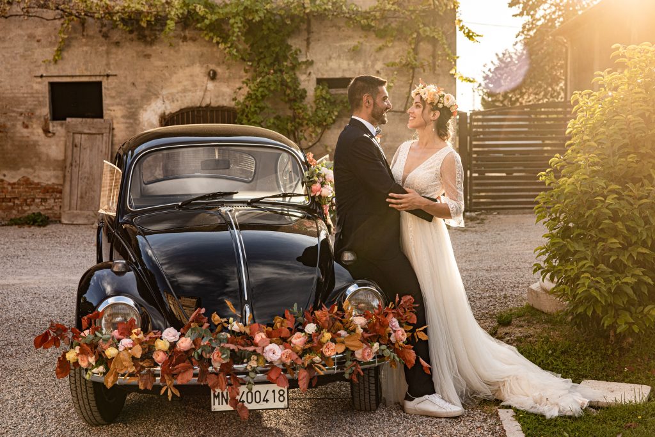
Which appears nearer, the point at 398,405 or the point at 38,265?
the point at 398,405

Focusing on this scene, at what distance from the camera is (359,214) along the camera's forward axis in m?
4.38

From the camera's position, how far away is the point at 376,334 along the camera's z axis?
3.72 m

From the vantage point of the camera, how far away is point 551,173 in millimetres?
5324

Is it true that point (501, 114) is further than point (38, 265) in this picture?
Yes

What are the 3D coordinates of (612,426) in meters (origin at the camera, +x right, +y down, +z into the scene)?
(1.68, 1.23, 3.85)

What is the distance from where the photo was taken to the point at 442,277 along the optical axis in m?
4.43

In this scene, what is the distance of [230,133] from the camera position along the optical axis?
17.7ft

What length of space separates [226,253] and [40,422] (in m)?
1.60

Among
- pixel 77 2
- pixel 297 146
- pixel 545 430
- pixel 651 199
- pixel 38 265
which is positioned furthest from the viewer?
pixel 77 2

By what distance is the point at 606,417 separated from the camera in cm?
397

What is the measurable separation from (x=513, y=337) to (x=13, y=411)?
3.90m

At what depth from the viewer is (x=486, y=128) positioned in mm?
14500

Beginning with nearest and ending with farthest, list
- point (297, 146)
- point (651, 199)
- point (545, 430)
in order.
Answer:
point (545, 430)
point (651, 199)
point (297, 146)

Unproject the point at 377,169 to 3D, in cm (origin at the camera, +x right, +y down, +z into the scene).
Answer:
(33, -32, 424)

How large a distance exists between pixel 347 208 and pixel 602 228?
1961 millimetres

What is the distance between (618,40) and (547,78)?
48.8 ft

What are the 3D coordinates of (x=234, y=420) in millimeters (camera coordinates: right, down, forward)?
(-592, 1286, 4145)

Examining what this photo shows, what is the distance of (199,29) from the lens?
13.0 metres

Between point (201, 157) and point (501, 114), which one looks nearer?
point (201, 157)

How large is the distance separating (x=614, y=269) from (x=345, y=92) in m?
9.06

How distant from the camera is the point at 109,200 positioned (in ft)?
18.3

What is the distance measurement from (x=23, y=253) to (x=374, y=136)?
322 inches
